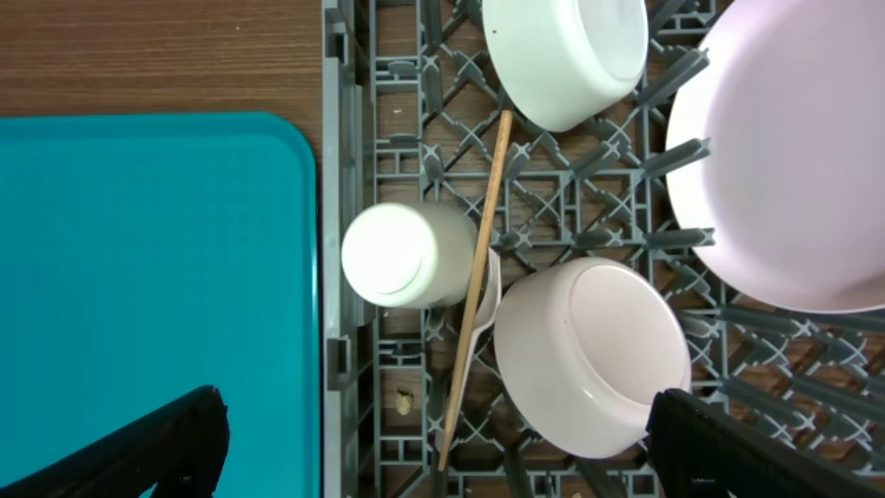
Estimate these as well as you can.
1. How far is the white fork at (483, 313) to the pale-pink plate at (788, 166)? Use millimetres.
196
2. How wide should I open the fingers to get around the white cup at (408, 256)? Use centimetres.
5.6
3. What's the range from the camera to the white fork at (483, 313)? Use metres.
0.292
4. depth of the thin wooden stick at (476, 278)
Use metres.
0.288
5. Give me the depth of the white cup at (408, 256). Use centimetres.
23.8
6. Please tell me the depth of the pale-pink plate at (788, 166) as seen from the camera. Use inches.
10.0
